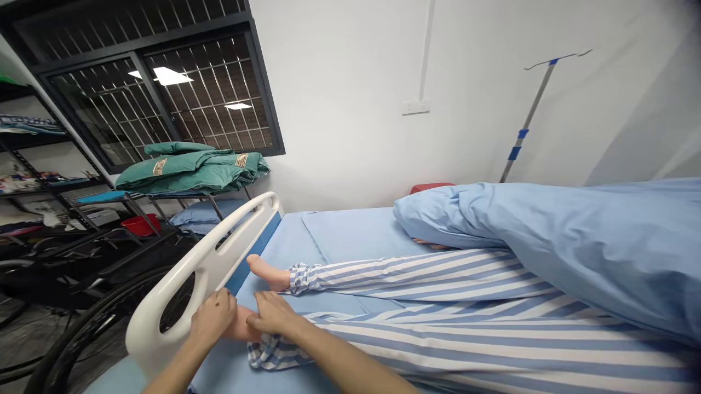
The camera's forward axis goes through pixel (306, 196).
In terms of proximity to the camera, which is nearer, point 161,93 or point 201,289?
point 201,289

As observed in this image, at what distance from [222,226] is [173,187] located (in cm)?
92.5

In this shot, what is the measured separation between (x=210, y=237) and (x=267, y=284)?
0.297 m

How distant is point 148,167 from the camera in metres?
1.142

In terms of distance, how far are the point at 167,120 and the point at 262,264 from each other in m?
1.667

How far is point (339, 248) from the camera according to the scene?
2.348 ft

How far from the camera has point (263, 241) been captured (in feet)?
2.677

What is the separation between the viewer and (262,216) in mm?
792

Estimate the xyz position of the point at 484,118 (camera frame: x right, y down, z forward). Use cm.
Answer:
(112.5, -65.3, 107.4)

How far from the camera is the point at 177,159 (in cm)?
109.4

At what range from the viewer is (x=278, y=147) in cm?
140.3

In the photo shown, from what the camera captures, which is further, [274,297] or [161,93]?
[161,93]

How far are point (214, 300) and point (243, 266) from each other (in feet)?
0.873

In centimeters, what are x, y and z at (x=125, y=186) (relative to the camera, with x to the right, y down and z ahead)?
(-127.8, -8.8, 119.7)

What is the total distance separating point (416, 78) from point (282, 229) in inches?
56.65

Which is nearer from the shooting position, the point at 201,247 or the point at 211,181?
the point at 201,247

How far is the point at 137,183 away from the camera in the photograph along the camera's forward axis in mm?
1191

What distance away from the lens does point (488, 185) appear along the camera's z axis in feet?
1.765

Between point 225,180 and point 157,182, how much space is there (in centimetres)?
54.4

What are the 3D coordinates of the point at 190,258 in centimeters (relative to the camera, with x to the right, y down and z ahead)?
(-28.2, 20.0, 41.2)

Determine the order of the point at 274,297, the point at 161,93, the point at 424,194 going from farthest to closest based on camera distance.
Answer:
the point at 161,93 → the point at 424,194 → the point at 274,297

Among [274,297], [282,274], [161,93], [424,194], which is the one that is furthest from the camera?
[161,93]

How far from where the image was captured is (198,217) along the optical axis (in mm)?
1412
